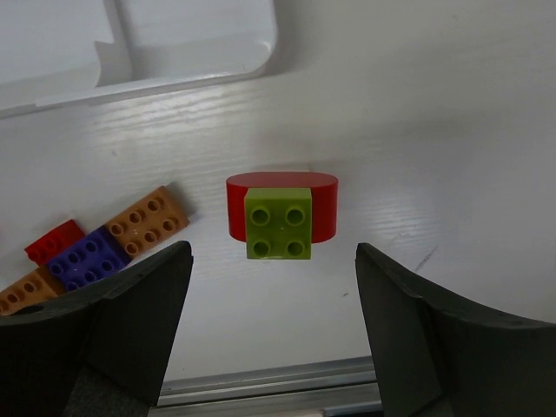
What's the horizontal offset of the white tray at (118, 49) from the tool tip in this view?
From here, 0.094 metres to the left.

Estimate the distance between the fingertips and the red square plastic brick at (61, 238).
Approximately 0.171 metres.

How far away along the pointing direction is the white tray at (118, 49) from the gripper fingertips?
Still 0.117 metres.

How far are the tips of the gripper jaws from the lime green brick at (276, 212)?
Around 0.019 metres, I'd say.

